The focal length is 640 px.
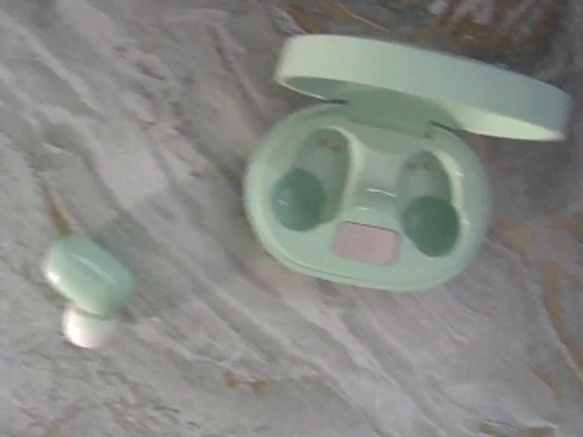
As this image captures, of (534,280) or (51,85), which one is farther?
(534,280)

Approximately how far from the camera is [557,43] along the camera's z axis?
0.174 metres

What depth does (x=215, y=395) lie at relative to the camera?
0.544 ft

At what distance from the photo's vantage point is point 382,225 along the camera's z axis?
150 millimetres

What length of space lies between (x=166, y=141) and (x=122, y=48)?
0.080 feet

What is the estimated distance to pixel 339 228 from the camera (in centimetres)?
14.8

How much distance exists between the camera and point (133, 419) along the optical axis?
0.162 metres

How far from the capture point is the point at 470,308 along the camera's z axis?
177 millimetres

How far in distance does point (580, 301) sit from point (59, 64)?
0.153 metres

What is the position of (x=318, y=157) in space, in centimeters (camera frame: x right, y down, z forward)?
(0.6, -1.4, 14.7)

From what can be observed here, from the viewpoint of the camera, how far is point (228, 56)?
0.158m

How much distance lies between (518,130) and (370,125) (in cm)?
3.2

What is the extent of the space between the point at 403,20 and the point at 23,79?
0.095 meters

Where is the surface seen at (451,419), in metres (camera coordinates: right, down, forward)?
(0.045, 0.057, 0.179)

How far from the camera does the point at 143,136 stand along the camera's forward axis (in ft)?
0.512

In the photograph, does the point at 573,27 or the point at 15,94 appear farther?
the point at 573,27

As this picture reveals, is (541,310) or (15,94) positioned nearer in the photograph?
(15,94)

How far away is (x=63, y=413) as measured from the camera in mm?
159

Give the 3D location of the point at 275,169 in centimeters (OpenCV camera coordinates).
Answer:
(-0.4, -1.1, 14.5)

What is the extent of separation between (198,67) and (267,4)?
0.023 m
